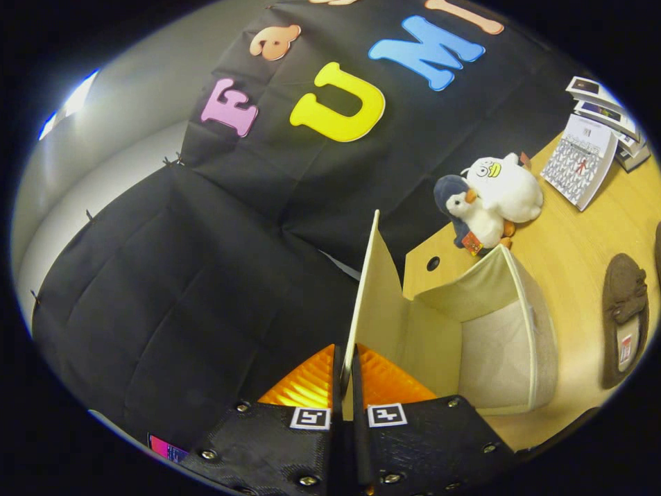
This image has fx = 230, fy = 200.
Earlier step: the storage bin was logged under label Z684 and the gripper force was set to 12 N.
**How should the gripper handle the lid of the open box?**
Hold the lid lightly by its edge and swing it slowly so the box doesn't tip or slide.

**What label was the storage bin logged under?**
The storage bin was logged under label Z684.

**How much larger is the depth of the box seen at x=503, y=344 than that of the point at x=508, y=383? Reply in plain English.**
Depth difference is 0.061m.

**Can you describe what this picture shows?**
A fisheye view from a gripper shows its jaws at the lid of an open cream box on a wooden desk, with plush toys and a brown shoe nearby and colourful letters on a black cloth behind.

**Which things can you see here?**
I can see an open cream box, a penguin plush, a white plush bird, a brown shoe, a desk calendar, colourful letters, black cloth and the gripper's jaws.

